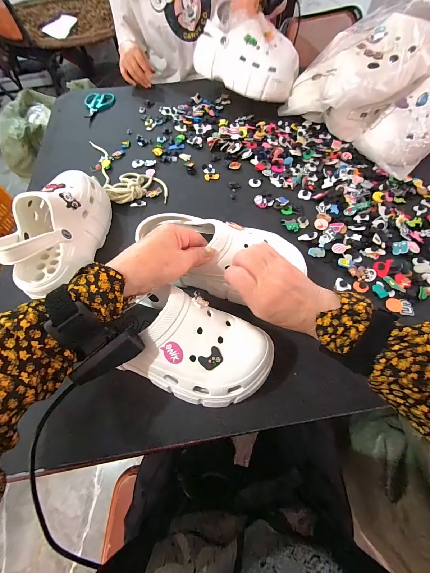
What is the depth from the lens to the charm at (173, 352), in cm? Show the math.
Edge pixels: (167, 342), (179, 363)
Real span parallel to the image plane: about 2.7 cm
Apparent span = sqrt((179 - 167)^2 + (363 - 342)^2) = 24 px
Focal length: about 250 px
Distance from the camera = focal length * real span / apparent span = 250 * 2.7 / 24 = 28.1 cm
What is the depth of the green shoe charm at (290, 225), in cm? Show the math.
Edge pixels: (281, 224), (299, 224)
Real span parallel to the image plane: about 3.4 cm
Apparent span = 299 - 281 = 18 px
Distance from the camera = focal length * real span / apparent span = 250 * 3.4 / 18 = 47.2 cm
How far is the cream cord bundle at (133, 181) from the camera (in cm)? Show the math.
Edge pixels: (90, 144), (164, 183)
Real span parallel to the image plane: about 19.2 cm
Apparent span = sqrt((164 - 90)^2 + (183 - 144)^2) = 84 px
Distance from the camera = focal length * real span / apparent span = 250 * 19.2 / 84 = 57.1 cm
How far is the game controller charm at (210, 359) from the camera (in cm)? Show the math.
Edge pixels: (202, 366), (220, 352)
Real span parallel to the image plane: about 2.6 cm
Apparent span = sqrt((220 - 202)^2 + (366 - 352)^2) = 23 px
Distance from the camera = focal length * real span / apparent span = 250 * 2.6 / 23 = 28.3 cm
